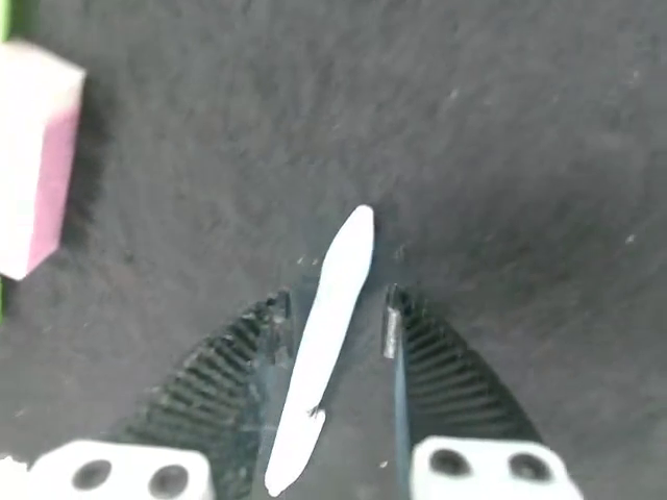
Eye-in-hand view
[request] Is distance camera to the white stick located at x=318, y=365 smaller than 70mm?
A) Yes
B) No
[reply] B
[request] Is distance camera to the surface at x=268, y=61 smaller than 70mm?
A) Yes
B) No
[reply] B
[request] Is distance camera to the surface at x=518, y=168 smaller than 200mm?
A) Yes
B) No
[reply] A
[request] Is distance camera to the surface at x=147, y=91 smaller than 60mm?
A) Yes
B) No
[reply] B
